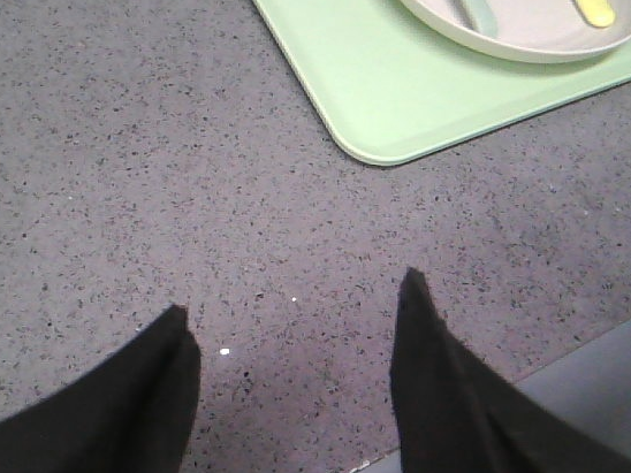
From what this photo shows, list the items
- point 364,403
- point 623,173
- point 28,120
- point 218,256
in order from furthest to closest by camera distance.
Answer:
point 623,173
point 28,120
point 218,256
point 364,403

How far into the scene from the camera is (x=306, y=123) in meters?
0.359

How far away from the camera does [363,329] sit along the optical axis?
0.302 m

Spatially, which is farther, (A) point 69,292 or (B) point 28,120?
(B) point 28,120

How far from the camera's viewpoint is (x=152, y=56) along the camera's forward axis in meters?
0.367

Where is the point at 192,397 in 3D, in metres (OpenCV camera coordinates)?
(-0.024, 0.032, 0.113)

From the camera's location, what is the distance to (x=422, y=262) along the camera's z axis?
32.5 centimetres

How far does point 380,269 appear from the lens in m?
0.320

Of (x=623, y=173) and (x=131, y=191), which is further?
(x=623, y=173)

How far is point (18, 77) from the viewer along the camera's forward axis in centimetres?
34.5

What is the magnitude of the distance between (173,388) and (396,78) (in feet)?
1.058

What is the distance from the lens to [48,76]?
0.349 m

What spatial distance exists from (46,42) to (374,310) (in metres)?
0.268

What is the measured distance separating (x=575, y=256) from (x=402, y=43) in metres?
0.184

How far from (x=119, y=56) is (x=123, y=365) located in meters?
0.320

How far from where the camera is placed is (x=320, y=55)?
0.384 m

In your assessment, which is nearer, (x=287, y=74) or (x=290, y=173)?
(x=290, y=173)

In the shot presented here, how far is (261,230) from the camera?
1.054 feet

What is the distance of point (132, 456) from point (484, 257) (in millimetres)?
278

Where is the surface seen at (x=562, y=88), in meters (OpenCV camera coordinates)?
(0.173, -0.104, 0.398)

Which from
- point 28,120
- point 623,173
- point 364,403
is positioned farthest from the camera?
point 623,173

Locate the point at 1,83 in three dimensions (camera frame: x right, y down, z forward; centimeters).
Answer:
(-19.1, -9.3, 34.2)

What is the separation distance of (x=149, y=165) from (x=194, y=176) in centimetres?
2.7
